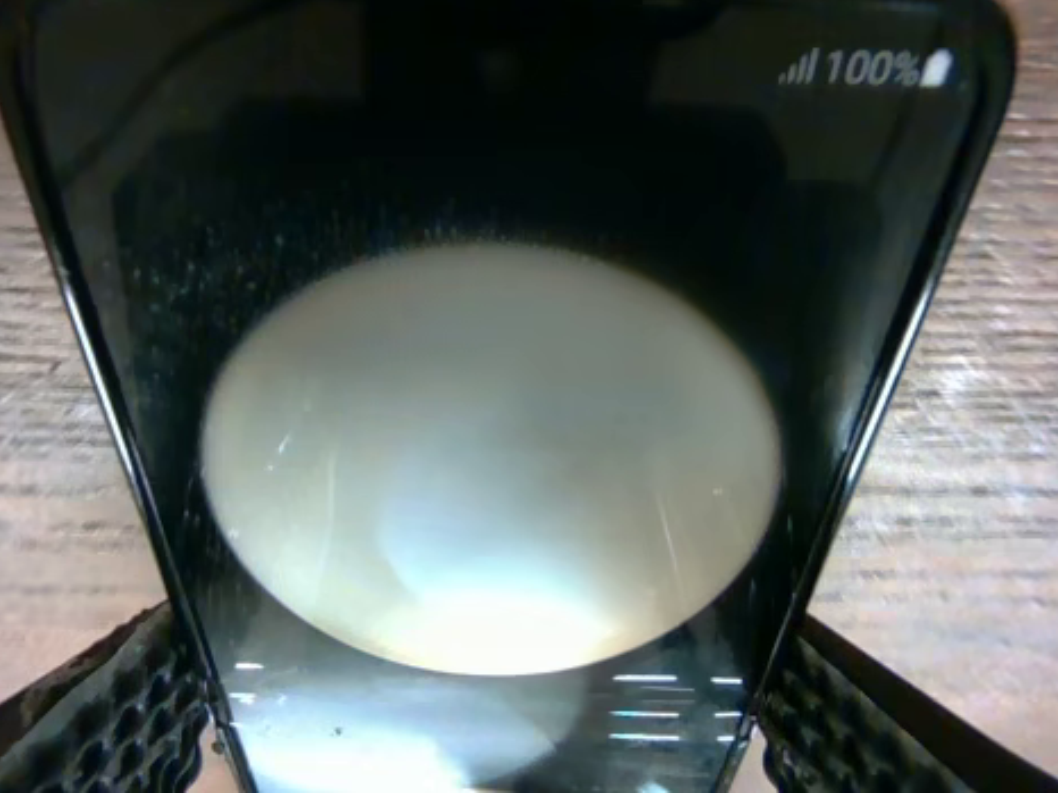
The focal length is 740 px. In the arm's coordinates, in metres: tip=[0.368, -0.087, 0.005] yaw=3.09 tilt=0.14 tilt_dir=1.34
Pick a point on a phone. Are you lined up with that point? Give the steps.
Phone: pixel (287, 132)
Spot straight below the gripper: (491, 646)
Error right in the image ≈ -0.014 m
Error up in the image ≈ 0.066 m
Image right, in the arm's axes = (cos(yaw), sin(yaw)) = (cos(3.09), sin(3.09)) = (-0.999, 0.052)
Image up, in the arm's axes = (-sin(yaw), cos(yaw)) = (-0.052, -0.999)
Move = error right · image right + error up · image up = -0.014 · (-0.999, 0.052) + 0.066 · (-0.052, -0.999) = (0.011, -0.067) m
New position = tip + move = (0.368, -0.087) + (0.011, -0.067) = (0.379, -0.154) m
Distance to move = √(0.011² + (-0.067)²) = 0.068 m
Lined up (within 0.02 m)? 0.068 ≥ 0.02, so no
